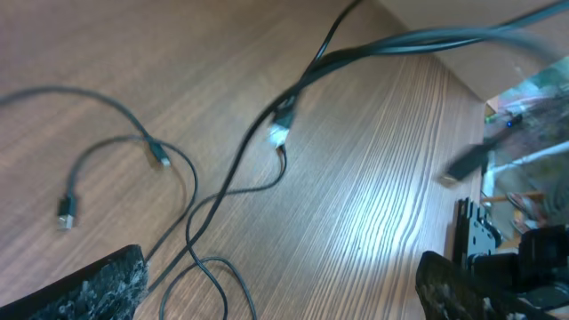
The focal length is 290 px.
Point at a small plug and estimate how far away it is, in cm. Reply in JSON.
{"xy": [68, 201], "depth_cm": 26.8}
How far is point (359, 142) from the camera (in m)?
0.495
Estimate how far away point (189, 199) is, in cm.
32.6
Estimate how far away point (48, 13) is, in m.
0.332
